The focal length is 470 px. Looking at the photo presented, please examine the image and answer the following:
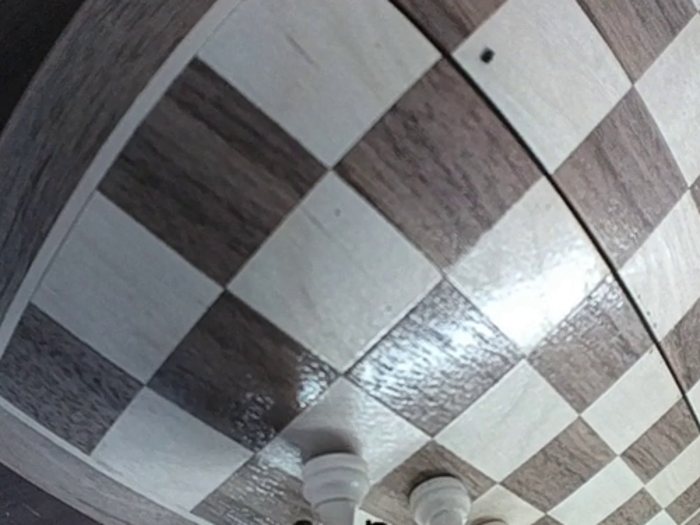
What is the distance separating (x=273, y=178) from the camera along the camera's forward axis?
81mm

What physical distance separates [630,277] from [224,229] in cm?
9.1

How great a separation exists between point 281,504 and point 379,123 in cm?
9.5

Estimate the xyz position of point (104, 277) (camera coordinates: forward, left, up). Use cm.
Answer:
(8.2, 4.7, -0.2)

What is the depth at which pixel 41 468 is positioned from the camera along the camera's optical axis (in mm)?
97

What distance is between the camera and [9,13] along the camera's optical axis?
0.081 m

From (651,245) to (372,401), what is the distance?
7.6 centimetres

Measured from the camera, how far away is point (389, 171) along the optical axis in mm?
83

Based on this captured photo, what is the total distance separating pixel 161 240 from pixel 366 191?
0.126 ft

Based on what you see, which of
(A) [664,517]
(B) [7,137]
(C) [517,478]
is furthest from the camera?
(A) [664,517]

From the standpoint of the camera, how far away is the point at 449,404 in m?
0.104

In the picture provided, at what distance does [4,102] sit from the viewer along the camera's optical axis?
0.088 m

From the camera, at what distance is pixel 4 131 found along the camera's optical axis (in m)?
0.070

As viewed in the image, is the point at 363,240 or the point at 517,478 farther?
the point at 517,478

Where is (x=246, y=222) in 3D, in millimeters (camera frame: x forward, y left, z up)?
(83, 18, 7)

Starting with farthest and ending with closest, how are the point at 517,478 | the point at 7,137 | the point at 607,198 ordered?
the point at 517,478 → the point at 607,198 → the point at 7,137

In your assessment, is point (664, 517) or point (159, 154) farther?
point (664, 517)

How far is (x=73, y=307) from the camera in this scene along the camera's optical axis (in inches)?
3.29

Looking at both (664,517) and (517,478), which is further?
(664,517)

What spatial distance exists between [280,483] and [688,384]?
12.4cm

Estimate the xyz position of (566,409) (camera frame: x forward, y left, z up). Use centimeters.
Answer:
(11.1, -5.7, -3.8)

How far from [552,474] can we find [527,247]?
0.244ft

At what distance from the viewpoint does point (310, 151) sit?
8.0cm
